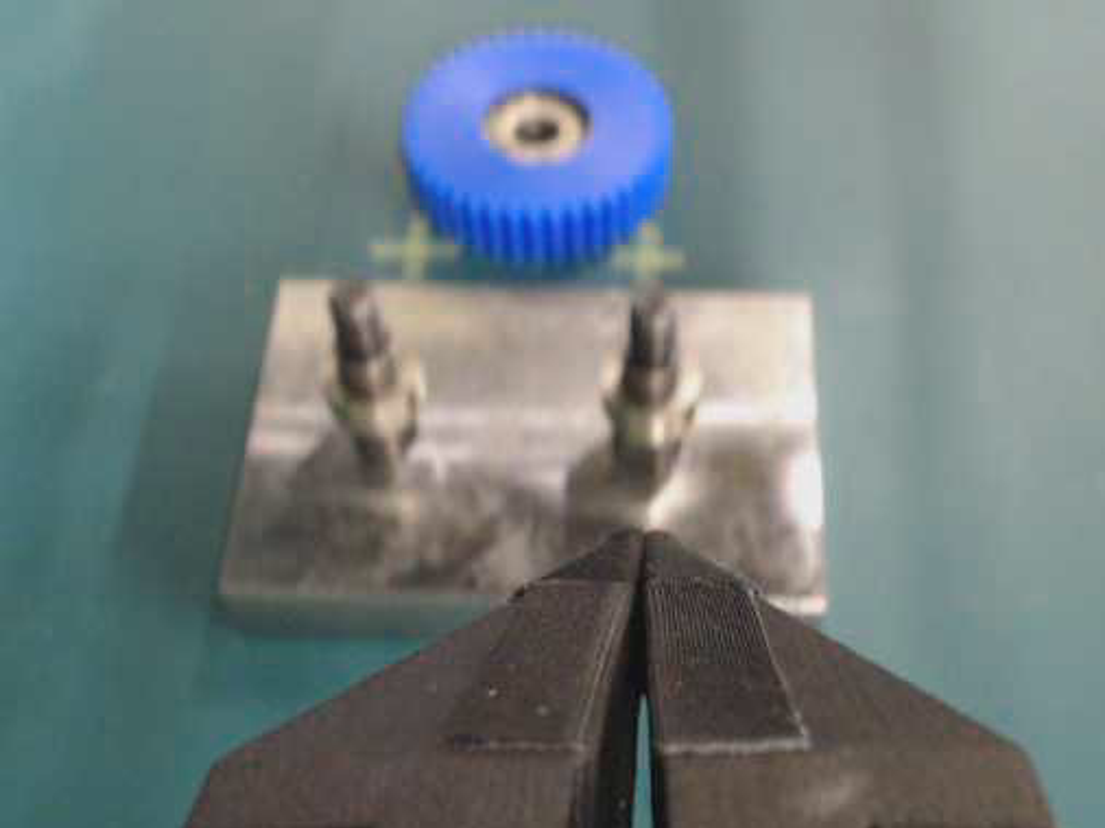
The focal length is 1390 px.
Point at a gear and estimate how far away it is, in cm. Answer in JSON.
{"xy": [536, 132], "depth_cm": 42.5}
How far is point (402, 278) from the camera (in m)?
0.422
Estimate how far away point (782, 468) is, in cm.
36.5
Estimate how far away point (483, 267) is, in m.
0.424
